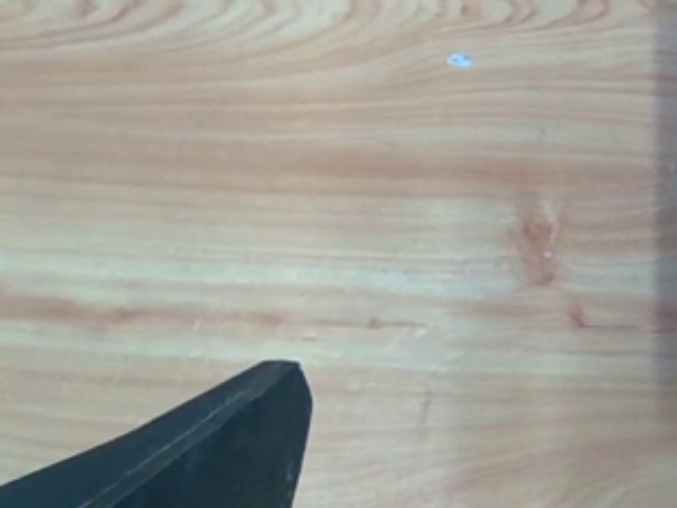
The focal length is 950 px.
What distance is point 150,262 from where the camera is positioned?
385 millimetres

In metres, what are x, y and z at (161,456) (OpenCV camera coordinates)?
(-0.019, 0.022, 0.111)

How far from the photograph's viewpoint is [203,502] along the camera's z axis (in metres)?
0.117

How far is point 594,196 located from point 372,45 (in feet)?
0.348

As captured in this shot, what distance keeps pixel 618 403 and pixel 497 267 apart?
0.225 feet

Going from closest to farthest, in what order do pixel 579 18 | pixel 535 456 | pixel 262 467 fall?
pixel 262 467 → pixel 535 456 → pixel 579 18

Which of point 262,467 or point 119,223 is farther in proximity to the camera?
point 119,223

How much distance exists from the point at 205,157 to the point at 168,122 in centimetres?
2.1

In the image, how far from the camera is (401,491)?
350mm

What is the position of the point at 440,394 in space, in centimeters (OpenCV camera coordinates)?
(3.8, 5.2, 35.4)

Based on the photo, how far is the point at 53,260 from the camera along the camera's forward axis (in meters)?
0.392

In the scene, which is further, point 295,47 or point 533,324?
point 295,47

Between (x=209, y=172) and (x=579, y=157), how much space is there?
0.142 m

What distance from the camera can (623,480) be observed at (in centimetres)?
33.4

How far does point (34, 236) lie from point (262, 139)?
0.092 meters

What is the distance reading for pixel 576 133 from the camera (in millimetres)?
361

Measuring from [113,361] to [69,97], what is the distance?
0.343 ft

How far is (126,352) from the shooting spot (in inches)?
14.98

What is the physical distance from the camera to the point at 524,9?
374 millimetres

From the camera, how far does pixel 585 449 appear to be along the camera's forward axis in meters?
0.339

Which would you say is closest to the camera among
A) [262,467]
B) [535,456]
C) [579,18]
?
[262,467]

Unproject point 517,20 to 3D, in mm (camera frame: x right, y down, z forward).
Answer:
(71, -93, 374)

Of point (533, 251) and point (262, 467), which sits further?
point (533, 251)
